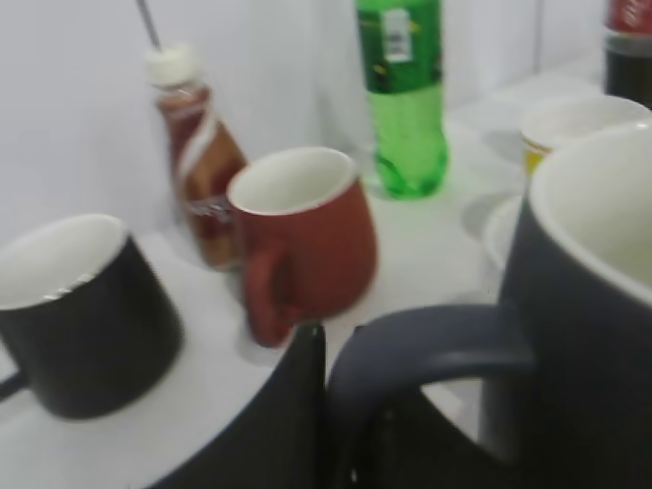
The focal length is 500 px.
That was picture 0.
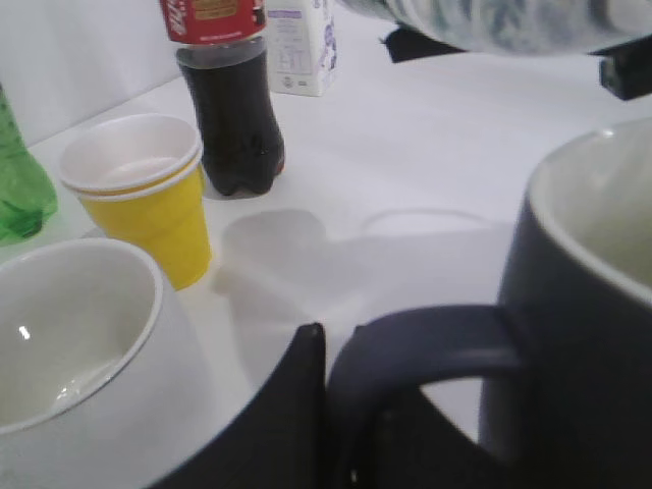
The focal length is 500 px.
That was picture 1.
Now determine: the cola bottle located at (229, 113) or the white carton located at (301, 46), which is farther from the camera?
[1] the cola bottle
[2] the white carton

[2]

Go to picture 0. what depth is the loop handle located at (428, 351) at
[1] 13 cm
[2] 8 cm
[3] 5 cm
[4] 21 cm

[2]

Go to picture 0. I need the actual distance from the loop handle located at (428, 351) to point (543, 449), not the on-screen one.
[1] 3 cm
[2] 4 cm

[1]

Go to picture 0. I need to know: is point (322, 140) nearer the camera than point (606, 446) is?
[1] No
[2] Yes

[1]

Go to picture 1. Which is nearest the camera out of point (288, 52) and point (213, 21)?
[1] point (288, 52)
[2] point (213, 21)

[2]

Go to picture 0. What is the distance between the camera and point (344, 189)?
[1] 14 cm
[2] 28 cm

[2]

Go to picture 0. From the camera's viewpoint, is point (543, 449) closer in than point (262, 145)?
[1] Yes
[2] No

[1]

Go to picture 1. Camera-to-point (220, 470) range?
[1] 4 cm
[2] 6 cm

[2]

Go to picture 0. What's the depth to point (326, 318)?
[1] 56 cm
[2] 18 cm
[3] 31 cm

[3]

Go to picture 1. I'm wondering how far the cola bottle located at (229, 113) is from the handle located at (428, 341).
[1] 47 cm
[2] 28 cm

[2]

